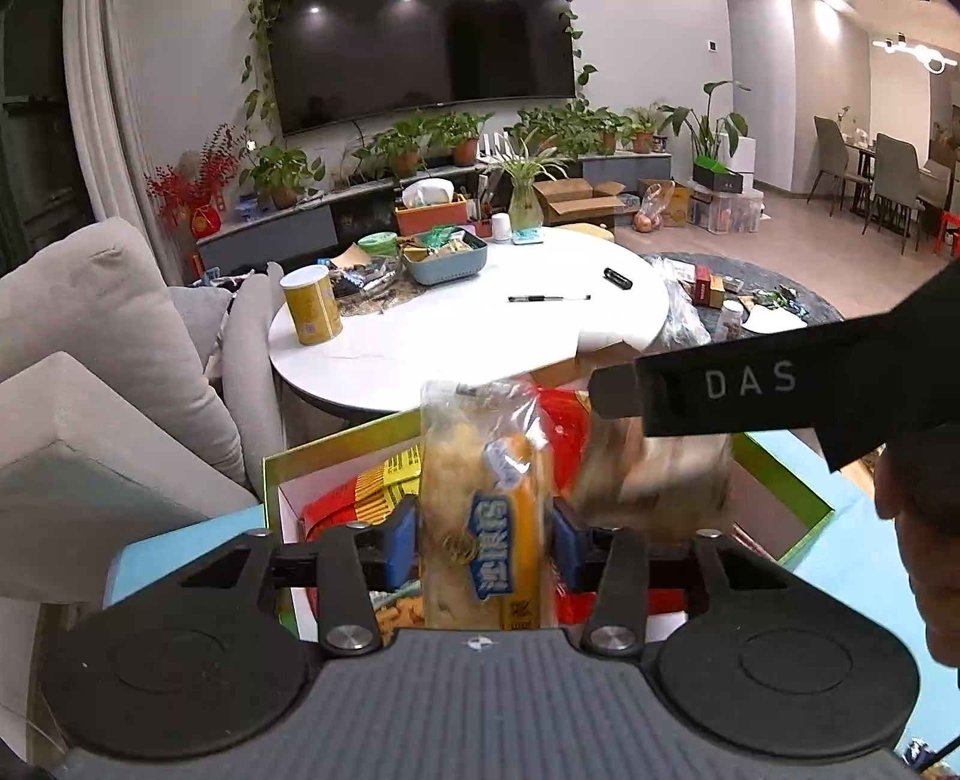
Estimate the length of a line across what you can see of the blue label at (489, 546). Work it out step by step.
Actual size ≈ 1.0 cm
Endpoints: (475, 546), (512, 546)
Apparent size = 512 - 475 = 37 px
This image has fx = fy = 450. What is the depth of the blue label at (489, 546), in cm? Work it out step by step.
Distance from the camera = focal length × actual size / apparent size = 450 × 1.0 / 37 = 12.2 cm
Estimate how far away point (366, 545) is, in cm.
10.0
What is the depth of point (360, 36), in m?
1.561
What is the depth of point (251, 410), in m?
0.563
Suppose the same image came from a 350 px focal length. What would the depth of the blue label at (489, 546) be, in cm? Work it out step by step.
Distance from the camera = focal length × actual size / apparent size = 350 × 1.0 / 37 = 9.5 cm
